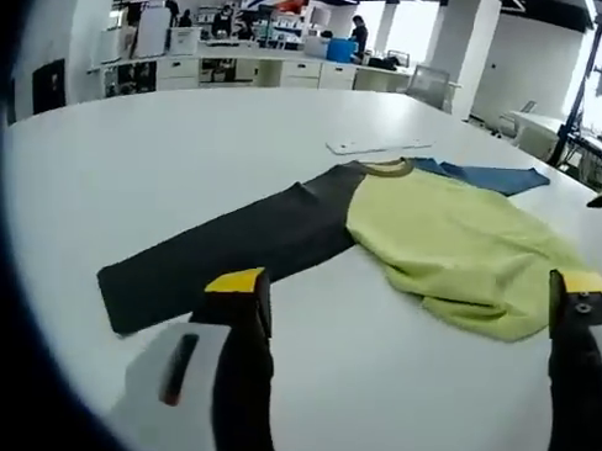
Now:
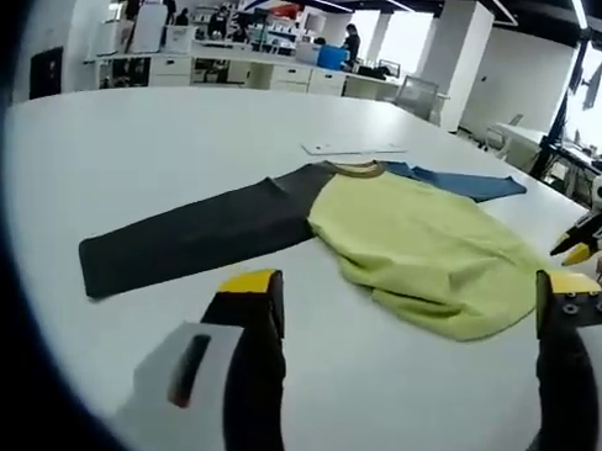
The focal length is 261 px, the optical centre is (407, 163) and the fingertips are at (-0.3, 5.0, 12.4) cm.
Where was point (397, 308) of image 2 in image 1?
[447, 314]
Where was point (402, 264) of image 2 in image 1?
[448, 268]
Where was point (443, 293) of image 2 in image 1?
[490, 296]
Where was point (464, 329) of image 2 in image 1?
[510, 330]
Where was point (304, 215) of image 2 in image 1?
[341, 221]
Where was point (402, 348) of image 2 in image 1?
[446, 351]
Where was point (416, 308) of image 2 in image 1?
[465, 313]
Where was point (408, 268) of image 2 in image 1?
[455, 272]
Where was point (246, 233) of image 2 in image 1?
[282, 245]
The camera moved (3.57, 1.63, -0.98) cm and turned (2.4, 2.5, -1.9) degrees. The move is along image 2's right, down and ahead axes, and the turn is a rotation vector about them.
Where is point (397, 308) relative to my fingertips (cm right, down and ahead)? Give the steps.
Match in image 1: (447, 314)
Lens distortion: too large to triangulate
Depth ≈ 23.6 cm
Right of the camera ≈ -1.0 cm
Down from the camera ≈ 14.9 cm
Offset = (right, down, depth) − fingertips = (-1.0, 14.9, 23.6) − (-0.3, 5.0, 12.4) = (-0.7, 9.9, 11.2) cm
Would the fingertips close on that exact spot? no
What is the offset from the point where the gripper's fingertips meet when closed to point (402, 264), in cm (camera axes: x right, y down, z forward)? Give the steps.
Match in image 1: (448, 268)
Lens distortion: too large to triangulate
Depth ≈ 26.6 cm
Right of the camera ≈ -0.5 cm
Down from the camera ≈ 10.9 cm
Offset = (right, down, depth) − fingertips = (-0.5, 10.9, 26.6) − (-0.3, 5.0, 12.4) = (-0.2, 5.9, 14.2) cm
Would the fingertips close on that exact spot? no
